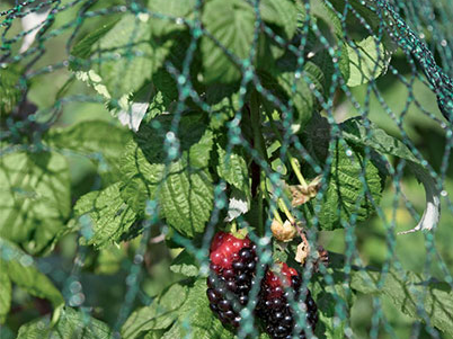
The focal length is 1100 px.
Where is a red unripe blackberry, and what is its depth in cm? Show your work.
Position in the image: (230, 276)
Edges: (227, 326), (233, 235)
Span in the image = √((233 − 227)² + (326 − 235)²) = 91 px
Actual span ≈ 2.9 cm
Depth = focal length × actual span ÷ span in the image = 1100 × 2.9 ÷ 91 = 35.1 cm
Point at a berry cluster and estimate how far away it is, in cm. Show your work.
Position in the image: (239, 287)
Edges: (211, 253), (305, 335)
Span in the image = √((305 − 211)² + (335 − 253)²) = 125 px
Actual span ≈ 4.0 cm
Depth = focal length × actual span ÷ span in the image = 1100 × 4.0 ÷ 125 = 35.2 cm
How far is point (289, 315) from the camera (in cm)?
34.7
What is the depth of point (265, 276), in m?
0.355
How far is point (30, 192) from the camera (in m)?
0.410
